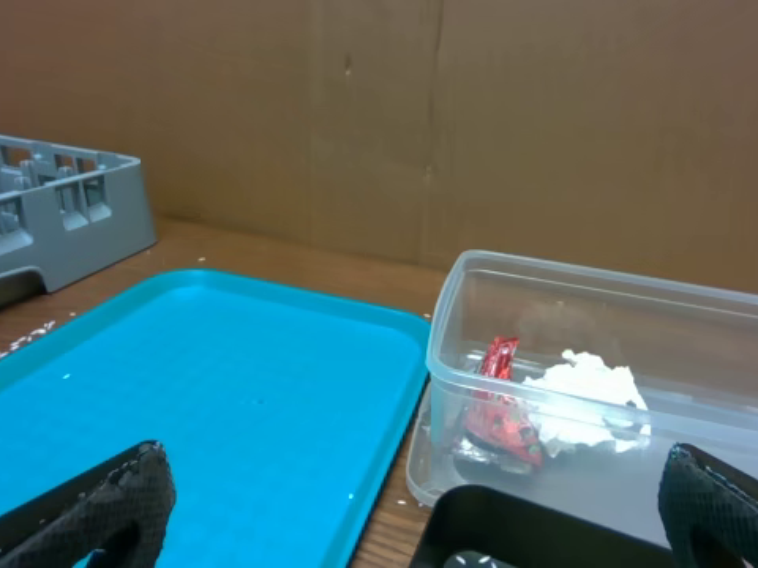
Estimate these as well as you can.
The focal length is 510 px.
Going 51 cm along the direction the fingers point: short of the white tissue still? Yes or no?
No.
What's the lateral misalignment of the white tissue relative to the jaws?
It comes to 12 cm to the right.
